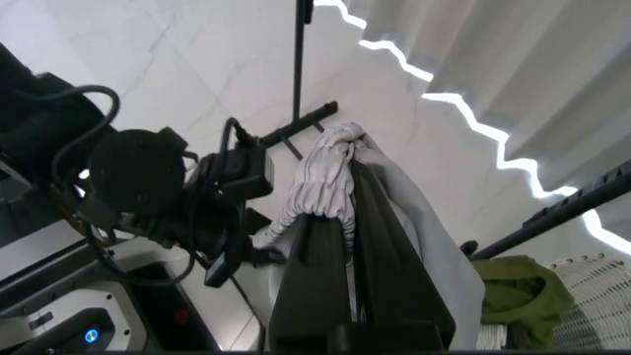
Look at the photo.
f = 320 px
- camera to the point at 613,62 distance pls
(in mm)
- About 847 mm.
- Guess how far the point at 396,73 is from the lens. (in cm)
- About 142.2 cm.
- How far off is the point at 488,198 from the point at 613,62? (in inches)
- About 20.3 in.
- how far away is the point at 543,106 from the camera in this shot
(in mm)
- About 1049 mm.
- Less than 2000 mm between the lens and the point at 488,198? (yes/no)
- Yes.
